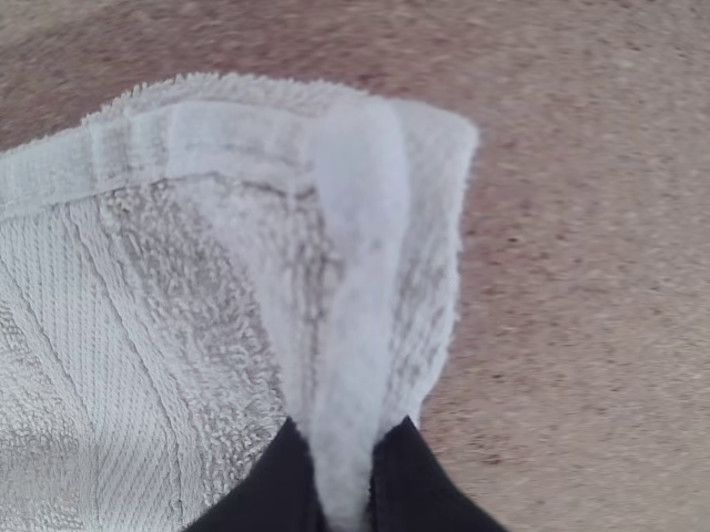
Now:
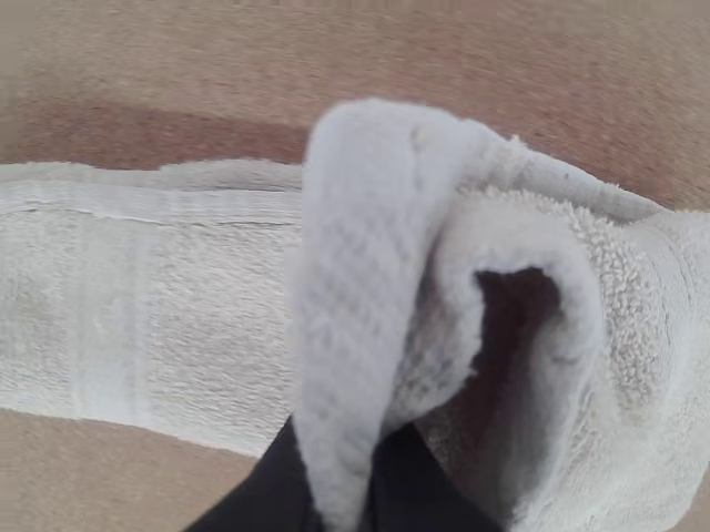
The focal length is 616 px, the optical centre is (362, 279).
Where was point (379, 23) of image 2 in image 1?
out of view
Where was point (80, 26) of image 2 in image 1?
out of view
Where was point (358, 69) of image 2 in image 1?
out of view
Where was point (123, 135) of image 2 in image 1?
out of view
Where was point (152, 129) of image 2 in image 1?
out of view
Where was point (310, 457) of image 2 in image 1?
on the gripper
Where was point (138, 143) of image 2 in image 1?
out of view
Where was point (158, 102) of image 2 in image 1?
out of view
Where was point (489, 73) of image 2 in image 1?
out of view
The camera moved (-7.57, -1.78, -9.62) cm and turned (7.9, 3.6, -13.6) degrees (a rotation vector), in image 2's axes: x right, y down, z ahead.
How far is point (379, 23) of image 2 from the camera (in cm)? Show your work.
In image 1: out of view, so can't triangulate
Depth ≈ 18.4 cm
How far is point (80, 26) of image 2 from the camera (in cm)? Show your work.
In image 1: out of view, so can't triangulate
Depth ≈ 18.7 cm
